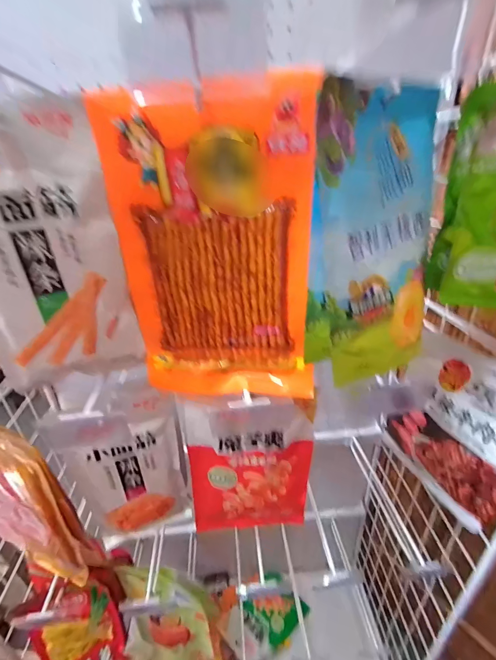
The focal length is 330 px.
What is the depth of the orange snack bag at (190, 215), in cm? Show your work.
Endpoints: (204, 81), (204, 396)
Physical size: about 27.7 cm
Apparent size = 396 - 81 = 315 px
Depth = focal length * physical size / apparent size = 330 * 27.7 / 315 = 29.0 cm
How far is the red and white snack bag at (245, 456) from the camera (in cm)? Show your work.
Endpoints: (184, 442), (314, 442)
Physical size: about 16.3 cm
Apparent size = 314 - 184 = 130 px
Depth = focal length * physical size / apparent size = 330 * 16.3 / 130 = 41.4 cm
